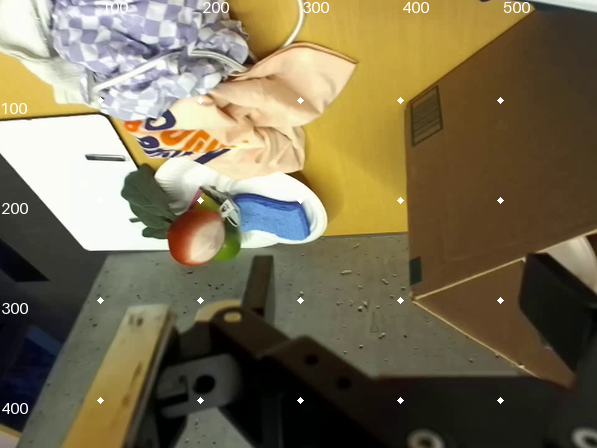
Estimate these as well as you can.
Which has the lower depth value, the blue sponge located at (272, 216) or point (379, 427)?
Point (379, 427)

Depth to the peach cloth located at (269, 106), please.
49.9 centimeters

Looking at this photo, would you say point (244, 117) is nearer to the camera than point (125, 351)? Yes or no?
No

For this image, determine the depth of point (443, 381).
9.4 centimeters

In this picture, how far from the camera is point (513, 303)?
48.5 centimeters

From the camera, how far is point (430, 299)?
37.9 centimeters

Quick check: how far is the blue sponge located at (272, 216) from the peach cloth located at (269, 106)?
20.7 centimeters

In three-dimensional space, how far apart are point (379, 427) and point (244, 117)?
47.3 centimeters

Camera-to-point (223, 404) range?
11.6 centimeters

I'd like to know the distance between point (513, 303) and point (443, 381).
44.4 centimeters

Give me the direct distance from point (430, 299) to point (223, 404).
29.4 centimeters

